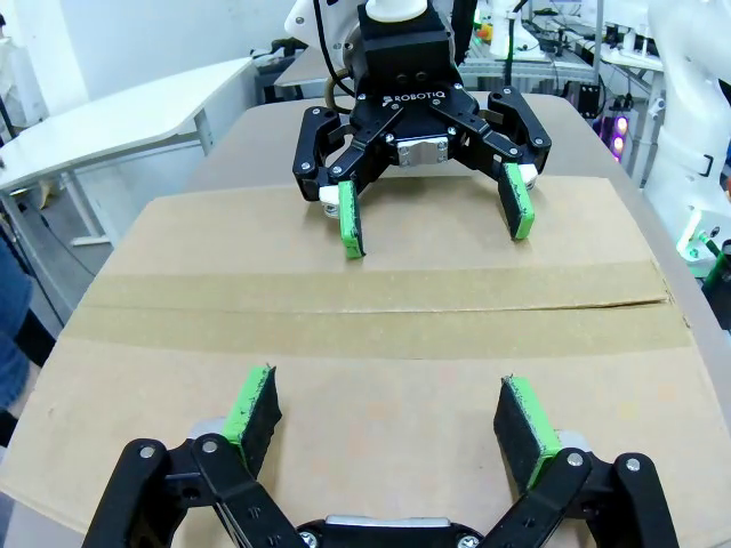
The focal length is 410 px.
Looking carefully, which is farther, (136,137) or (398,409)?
(136,137)

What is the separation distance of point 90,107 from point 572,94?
1792 millimetres

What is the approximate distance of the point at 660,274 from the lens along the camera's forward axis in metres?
0.182

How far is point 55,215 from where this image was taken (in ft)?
7.136

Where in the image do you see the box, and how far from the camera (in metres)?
[378, 320], 0.188 metres

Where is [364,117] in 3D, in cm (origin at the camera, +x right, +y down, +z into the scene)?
(-0.1, -9.6, 23.1)

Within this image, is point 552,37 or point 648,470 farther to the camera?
point 552,37

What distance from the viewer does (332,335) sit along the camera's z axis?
184mm

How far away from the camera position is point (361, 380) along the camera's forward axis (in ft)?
0.543

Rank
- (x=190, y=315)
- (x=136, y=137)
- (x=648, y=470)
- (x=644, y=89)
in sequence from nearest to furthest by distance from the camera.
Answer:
1. (x=648, y=470)
2. (x=190, y=315)
3. (x=136, y=137)
4. (x=644, y=89)

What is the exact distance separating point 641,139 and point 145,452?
1.910 m

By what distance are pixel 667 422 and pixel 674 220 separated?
0.528 meters

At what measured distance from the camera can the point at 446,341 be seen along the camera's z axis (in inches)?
6.85

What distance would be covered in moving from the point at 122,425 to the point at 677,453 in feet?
0.753

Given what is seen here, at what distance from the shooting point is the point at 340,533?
0.259 feet

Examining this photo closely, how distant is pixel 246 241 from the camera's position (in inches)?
9.56

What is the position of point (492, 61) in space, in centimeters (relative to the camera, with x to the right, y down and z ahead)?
(45.4, -78.4, 129.5)

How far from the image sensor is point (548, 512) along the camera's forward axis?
0.075 metres
